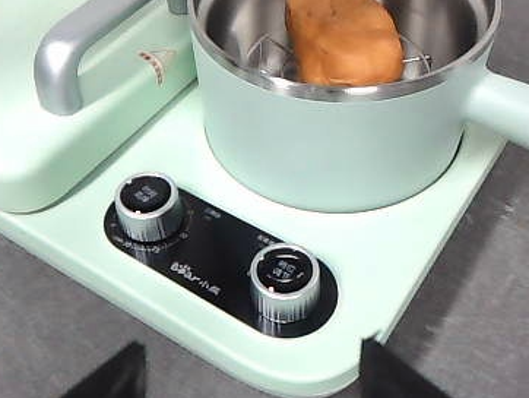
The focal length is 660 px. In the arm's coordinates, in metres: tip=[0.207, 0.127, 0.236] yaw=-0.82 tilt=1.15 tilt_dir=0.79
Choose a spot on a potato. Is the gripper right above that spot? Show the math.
Potato: pixel (342, 31)
Spot straight below the gripper: below the picture
Error right in the picture ≈ 0.040 m
Error up in the picture ≈ 0.223 m
Picture right, in the arm's axes = (cos(yaw), sin(yaw)) = (cos(-0.82), sin(-0.82)) = (0.682, -0.731)
Picture up, in the arm's axes = (-sin(yaw), cos(yaw)) = (0.731, 0.682)
Move = error right * picture right + error up * picture up = 0.040 * (0.682, -0.731) + 0.223 * (0.731, 0.682) = (0.190, 0.123) m
Target = tip + move = (0.207, 0.127) + (0.190, 0.123) = (0.397, 0.250) m
Distance to move = sqrt(0.190^2 + 0.123^2) = 0.226 m
Lined up (within 0.02 m)? 0.226 >= 0.02, so no
